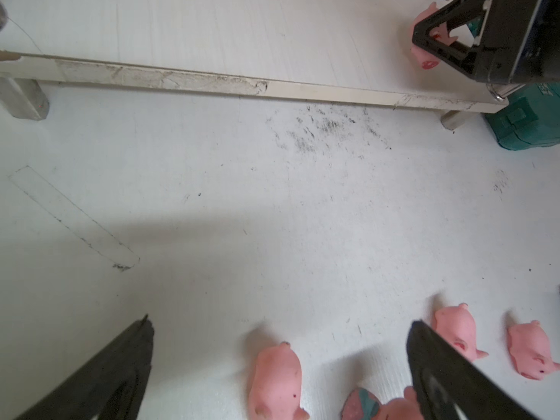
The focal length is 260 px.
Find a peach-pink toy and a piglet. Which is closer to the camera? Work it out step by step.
Peach-pink toy: at (529, 349), depth ≈ 24.3 cm
Piglet: at (274, 396), depth ≈ 14.6 cm
Depths: 14.6 < 24.3
Closer to the camera: piglet
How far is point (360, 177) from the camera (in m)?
0.266
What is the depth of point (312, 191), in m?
0.236
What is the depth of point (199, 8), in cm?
17.5
